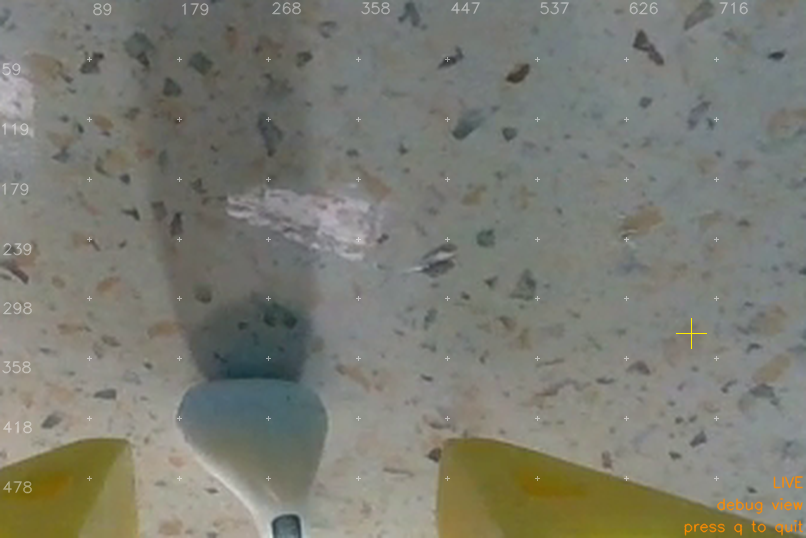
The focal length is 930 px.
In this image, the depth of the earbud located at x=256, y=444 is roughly 10.0 centimeters.
